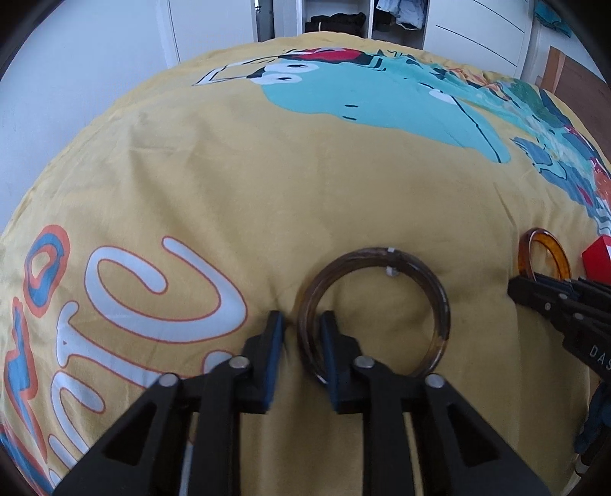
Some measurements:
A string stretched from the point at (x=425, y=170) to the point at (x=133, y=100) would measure 52 cm.
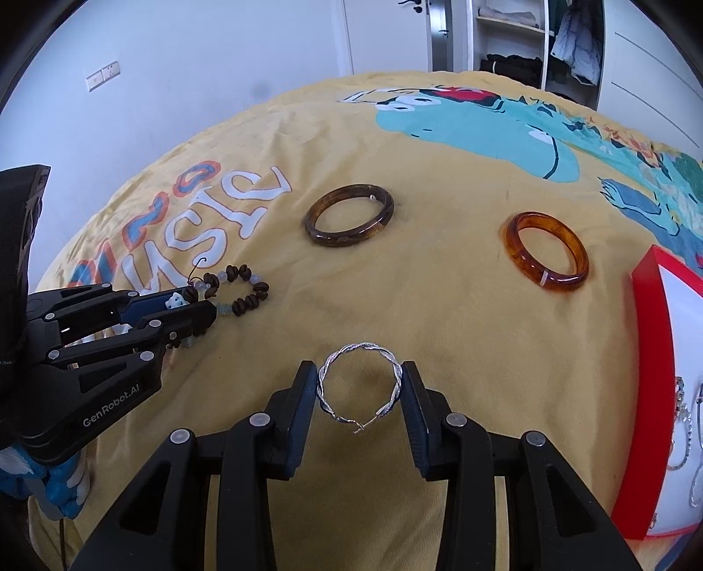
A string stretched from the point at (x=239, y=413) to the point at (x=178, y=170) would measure 44 cm.
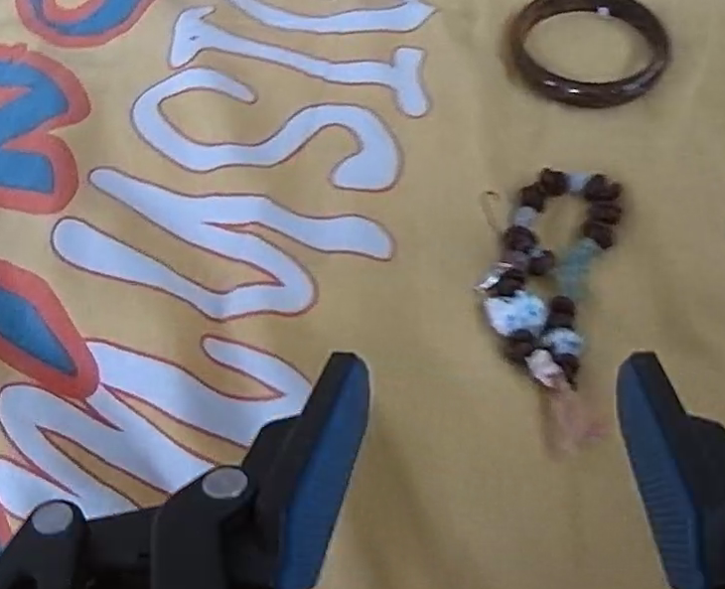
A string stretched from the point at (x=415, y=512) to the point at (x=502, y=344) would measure 6 cm.
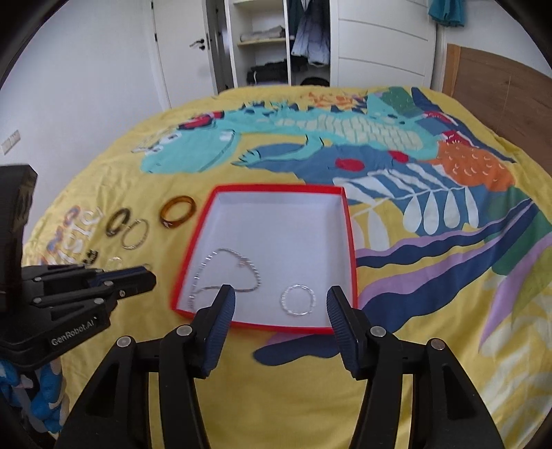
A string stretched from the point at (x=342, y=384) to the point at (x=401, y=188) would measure 34 cm.
